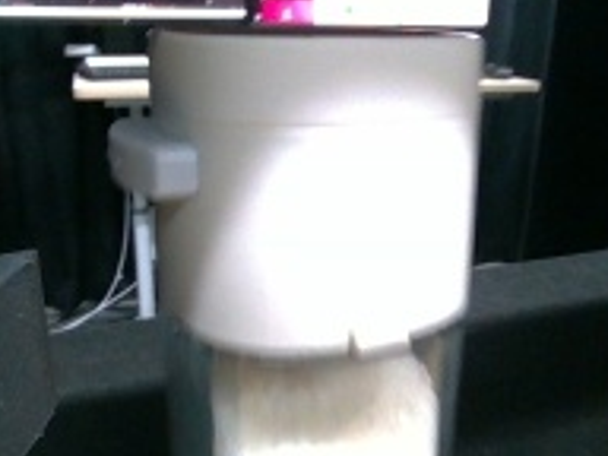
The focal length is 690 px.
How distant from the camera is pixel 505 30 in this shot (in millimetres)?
2167

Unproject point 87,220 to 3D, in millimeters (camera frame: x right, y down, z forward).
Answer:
(-585, -21, 1865)

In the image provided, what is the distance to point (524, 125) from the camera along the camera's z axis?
212.3 cm

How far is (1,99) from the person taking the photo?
1716 mm

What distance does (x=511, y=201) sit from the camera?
2218mm

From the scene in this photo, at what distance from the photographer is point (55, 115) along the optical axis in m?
1.772

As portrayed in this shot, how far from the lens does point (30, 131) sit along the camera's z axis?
1761mm

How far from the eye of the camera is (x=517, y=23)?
2.182m

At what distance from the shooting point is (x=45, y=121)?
1.768m

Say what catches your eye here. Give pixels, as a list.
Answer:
- jar (318, 330)
